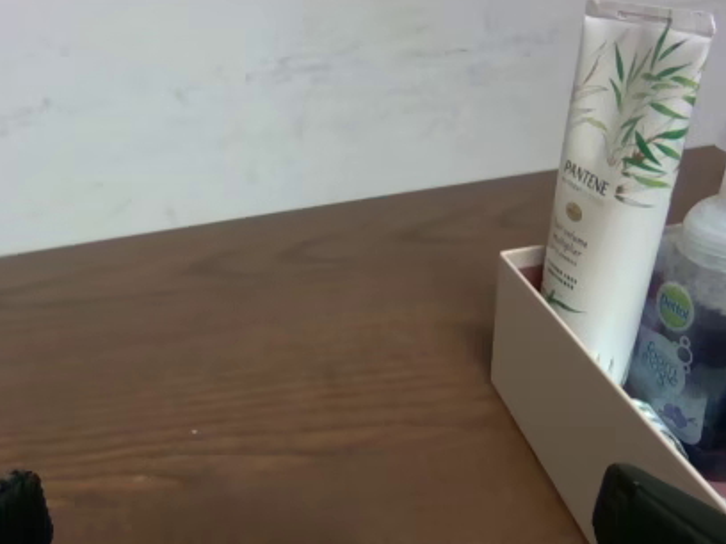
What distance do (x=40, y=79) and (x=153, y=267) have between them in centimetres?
19.7

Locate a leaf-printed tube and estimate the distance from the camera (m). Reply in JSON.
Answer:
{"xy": [618, 168], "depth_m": 0.251}

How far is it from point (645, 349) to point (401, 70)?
37.3 cm

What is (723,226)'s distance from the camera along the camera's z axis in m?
0.258

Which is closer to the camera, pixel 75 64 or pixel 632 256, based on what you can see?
pixel 632 256

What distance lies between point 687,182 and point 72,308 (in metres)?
0.603

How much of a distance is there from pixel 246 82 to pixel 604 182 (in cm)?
38.3

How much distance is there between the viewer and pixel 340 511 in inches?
11.30

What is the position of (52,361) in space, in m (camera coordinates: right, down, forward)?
(-0.231, 0.067, 0.406)

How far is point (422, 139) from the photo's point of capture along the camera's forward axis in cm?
61.4

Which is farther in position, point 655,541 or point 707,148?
point 707,148

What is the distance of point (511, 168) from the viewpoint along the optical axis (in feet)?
2.152

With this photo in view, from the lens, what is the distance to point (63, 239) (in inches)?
22.63

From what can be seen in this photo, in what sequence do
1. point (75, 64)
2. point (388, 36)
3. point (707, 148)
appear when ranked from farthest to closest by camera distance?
point (707, 148) > point (388, 36) > point (75, 64)

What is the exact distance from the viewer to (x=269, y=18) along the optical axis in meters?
0.521

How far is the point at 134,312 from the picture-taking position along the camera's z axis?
0.459m

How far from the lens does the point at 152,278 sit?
50.8cm

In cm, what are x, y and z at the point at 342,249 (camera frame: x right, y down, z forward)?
(-2.0, -2.0, 53.5)
